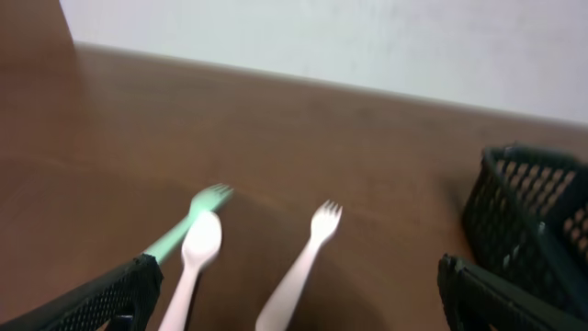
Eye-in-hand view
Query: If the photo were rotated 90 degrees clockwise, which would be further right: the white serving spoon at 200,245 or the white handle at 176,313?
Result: the white serving spoon
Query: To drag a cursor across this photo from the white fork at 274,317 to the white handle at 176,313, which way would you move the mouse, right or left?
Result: left
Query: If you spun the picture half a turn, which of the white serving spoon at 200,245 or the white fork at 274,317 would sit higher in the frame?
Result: the white fork
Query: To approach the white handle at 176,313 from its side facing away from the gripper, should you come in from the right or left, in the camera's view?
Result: left
